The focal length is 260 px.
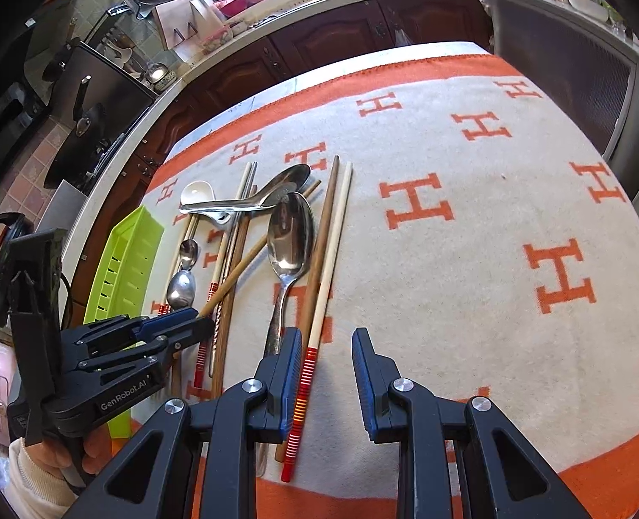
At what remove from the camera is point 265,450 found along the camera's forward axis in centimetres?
13.5

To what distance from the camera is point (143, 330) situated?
0.164 meters

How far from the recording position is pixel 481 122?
7.22 inches

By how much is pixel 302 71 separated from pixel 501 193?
0.858 meters

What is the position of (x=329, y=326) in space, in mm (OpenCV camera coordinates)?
(6, 42, 160)

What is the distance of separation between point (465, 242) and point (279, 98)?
37.9 centimetres

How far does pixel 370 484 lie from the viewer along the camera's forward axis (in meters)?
0.103

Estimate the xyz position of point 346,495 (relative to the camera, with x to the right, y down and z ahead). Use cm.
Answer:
(1.5, 13.6, 10.3)

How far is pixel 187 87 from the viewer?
28.30 inches

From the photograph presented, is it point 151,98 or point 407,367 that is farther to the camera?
point 151,98

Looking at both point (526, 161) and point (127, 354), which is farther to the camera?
point (526, 161)

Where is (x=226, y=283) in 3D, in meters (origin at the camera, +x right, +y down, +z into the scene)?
(-0.075, 0.019, 0.201)

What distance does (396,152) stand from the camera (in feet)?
0.668

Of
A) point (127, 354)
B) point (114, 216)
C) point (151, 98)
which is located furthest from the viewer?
point (151, 98)

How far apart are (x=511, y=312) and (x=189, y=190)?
1.117 feet

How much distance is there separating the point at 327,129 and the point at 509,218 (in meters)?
0.202

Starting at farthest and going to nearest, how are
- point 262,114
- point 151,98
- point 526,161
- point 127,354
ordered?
point 151,98 → point 262,114 → point 526,161 → point 127,354

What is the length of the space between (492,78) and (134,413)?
1.877 feet

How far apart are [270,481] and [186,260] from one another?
217mm

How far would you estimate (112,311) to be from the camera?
219 mm

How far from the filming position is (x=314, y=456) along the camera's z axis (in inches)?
4.84

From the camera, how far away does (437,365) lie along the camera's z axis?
0.123 m
